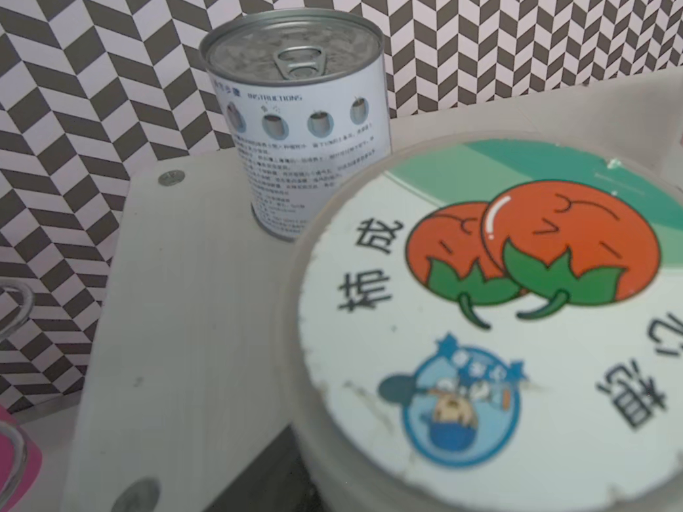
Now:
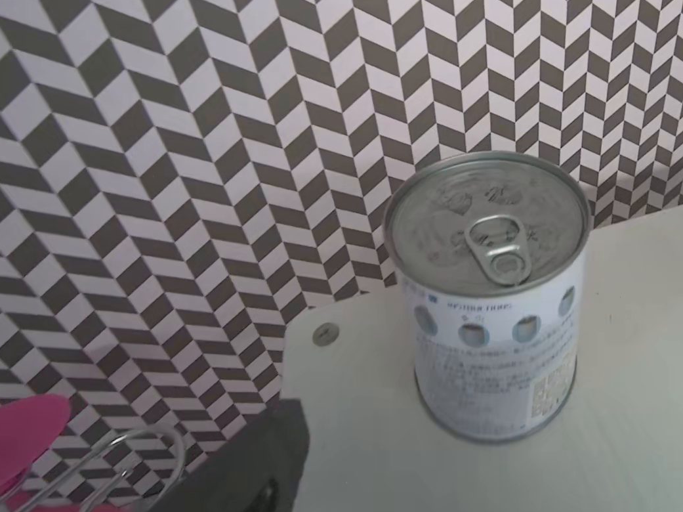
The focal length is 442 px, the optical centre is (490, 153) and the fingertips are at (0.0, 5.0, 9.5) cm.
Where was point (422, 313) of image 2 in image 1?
[232, 111]
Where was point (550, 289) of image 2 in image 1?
[337, 88]
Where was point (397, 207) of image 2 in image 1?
[218, 43]
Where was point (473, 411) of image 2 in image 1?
[289, 209]
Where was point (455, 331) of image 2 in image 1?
[259, 123]
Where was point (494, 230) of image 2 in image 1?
[299, 55]
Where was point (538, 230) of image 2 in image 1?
[337, 56]
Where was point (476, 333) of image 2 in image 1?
[276, 124]
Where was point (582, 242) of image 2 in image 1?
[373, 65]
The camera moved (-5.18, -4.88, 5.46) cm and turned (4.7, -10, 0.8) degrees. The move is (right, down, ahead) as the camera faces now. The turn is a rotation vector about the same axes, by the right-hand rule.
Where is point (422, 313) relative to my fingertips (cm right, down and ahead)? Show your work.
Same point in image 1: (232, 111)
Lens distortion: small
Without the rotation = (232, 111) rotated by (-4.7, 10, -0.8) degrees = (327, 152)
Parallax in y = 152 − 313 = -161 px
Pixels from centre = 152 − 153 = -1 px
Depth = (focal length × move down − pixels from centre × move ahead) ÷ parallax = (442 × (-4.88) − (-1) × 5.46) ÷ (-161) = (-2156.96 − (-5.46)) ÷ (-161) = -2151.5 ÷ (-161) = 13.4 cm
Right of the camera ≈ -2.1 cm
Down from the camera ≈ 4.5 cm
From the fingertips = (right, down, depth) − fingertips = (-2.1, 4.5, 13.4) − (0.0, 5.0, 9.5) = (-2.1, -0.5, 3.9) cm
Would the fingertips close on that exact spot? no
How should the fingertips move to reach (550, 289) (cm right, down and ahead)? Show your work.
Same point in image 1: (337, 88)
Lens distortion: small, but non-square pixels can throw off triangulation
Depth ≈ 14.1 cm
Right of the camera ≈ 1.9 cm
Down from the camera ≈ 4.0 cm
From the fingertips = (right, down, depth) − fingertips = (1.9, 4.0, 14.1) − (0.0, 5.0, 9.5) = (1.9, -1.0, 4.6) cm
Would the fingertips close on that exact spot? no
